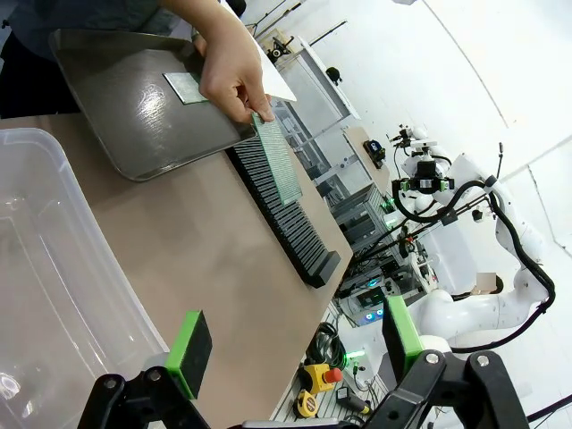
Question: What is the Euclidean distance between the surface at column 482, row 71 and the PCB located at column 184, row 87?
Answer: 4.1 m

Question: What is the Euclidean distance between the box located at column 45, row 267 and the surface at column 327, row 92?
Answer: 3.6 m

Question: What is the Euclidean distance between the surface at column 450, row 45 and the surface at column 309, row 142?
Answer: 2.3 m

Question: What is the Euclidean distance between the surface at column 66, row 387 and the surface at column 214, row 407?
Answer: 0.2 m

